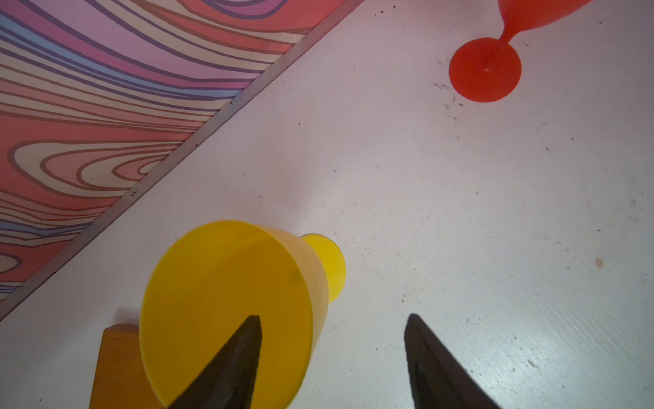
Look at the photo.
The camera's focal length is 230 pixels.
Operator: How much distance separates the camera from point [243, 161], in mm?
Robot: 300
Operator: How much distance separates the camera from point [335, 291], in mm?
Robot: 253
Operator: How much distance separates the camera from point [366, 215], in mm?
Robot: 262
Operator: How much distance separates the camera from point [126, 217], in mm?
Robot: 319
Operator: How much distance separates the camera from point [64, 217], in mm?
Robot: 314
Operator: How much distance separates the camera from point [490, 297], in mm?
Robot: 229
